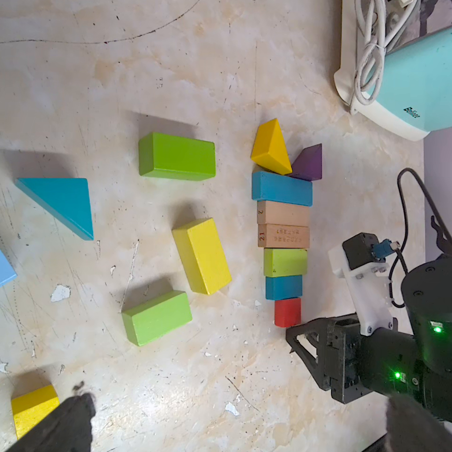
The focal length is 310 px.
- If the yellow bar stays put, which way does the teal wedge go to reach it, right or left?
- right
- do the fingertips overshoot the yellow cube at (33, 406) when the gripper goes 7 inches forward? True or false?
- true
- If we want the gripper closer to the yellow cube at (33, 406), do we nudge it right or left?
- left
